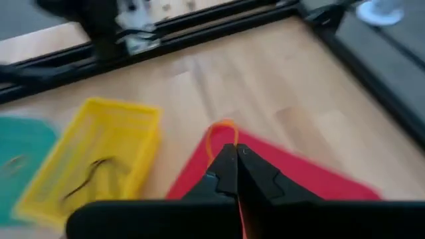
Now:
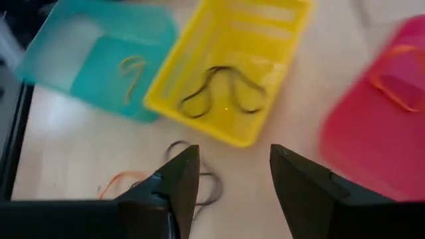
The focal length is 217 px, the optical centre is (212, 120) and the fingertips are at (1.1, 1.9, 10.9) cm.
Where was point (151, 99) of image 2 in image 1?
[26, 204]
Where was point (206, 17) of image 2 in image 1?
[84, 121]
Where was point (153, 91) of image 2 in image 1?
[28, 197]
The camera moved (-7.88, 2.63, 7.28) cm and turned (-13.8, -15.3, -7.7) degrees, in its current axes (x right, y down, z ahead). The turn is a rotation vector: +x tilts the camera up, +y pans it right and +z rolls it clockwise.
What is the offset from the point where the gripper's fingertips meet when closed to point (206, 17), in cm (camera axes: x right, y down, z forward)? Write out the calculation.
Same point in image 1: (84, 121)
Lens distortion: small
With the camera's turn undone = (84, 121) rotated by (13.8, 15.3, 7.7) degrees = (154, 58)
Parallax in x = 154 - 206 = -52 px
Pixels from centre = 154 - 212 = -58 px
Depth = (focal length · move right - pixels from centre · move ahead) / parallax = (217 · (-7.88) - (-58) · 7.28) / (-52) = (-1709.96 - (-422.24)) / (-52) = -1287.72 / (-52) = 24.8 cm
Right of the camera = (x - centre x) · depth / focal length = (206 - 212) · 24.8 / 217 = -0.7 cm
Down from the camera = (y - centre y) · depth / focal length = (17 - 120) · 24.8 / 217 = -11.8 cm
Offset = (right, down, depth) - fingertips = (-0.7, -11.8, 24.8) - (1.1, 1.9, 10.9) = (-1.8, -13.7, 13.9) cm
Between the fingers? no
